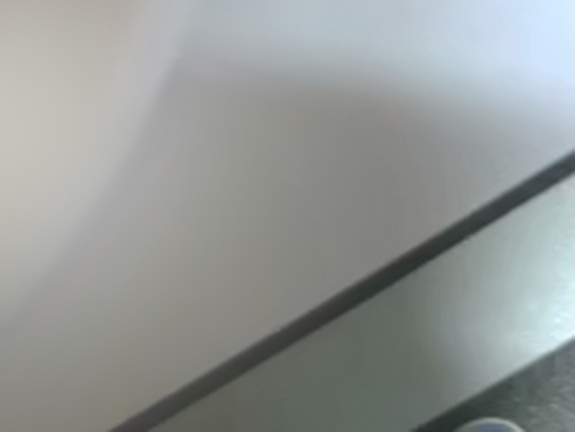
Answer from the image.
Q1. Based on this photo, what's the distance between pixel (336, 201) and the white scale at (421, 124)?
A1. 0.010m.

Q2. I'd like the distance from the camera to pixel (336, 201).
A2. 0.087m.

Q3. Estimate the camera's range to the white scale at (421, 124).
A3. 0.087m.

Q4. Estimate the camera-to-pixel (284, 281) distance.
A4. 0.088m.

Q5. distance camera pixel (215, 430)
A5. 0.090m.

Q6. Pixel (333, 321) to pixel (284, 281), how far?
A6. 0.006m.

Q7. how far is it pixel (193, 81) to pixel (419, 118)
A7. 0.021m.

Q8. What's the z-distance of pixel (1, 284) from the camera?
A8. 0.087m.

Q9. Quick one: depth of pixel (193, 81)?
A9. 0.086m.

